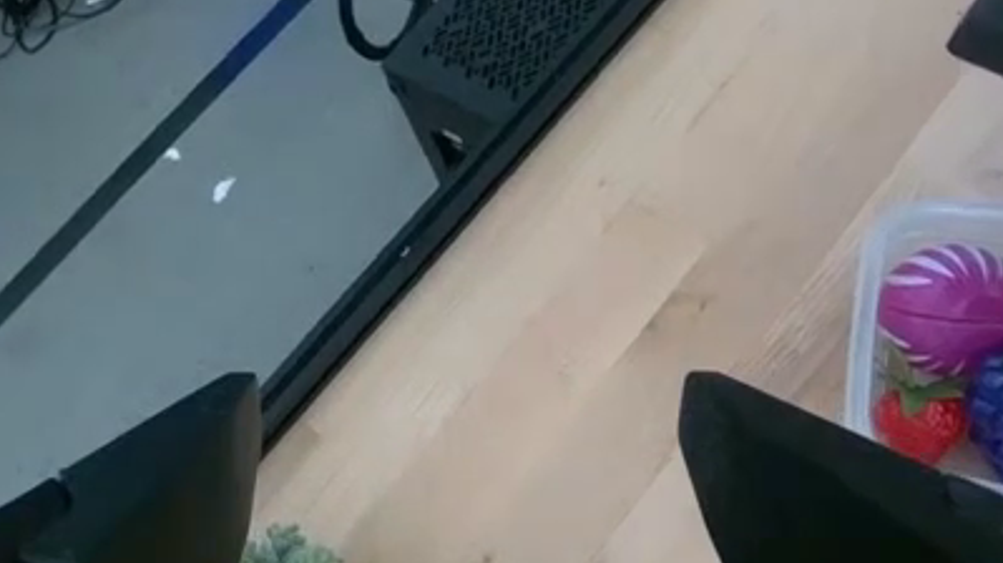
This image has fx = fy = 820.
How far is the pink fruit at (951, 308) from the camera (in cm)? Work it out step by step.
True span ~ 4.8 cm
Edges: (918, 252), (981, 357)
Span in the image = sqrt((981 - 918)**2 + (357 - 252)**2) = 122 px
Depth = focal length * true span / span in the image = 820 * 4.8 / 122 = 32.3 cm
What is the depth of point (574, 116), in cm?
46.9
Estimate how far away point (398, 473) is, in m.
0.410
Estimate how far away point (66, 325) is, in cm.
164.6
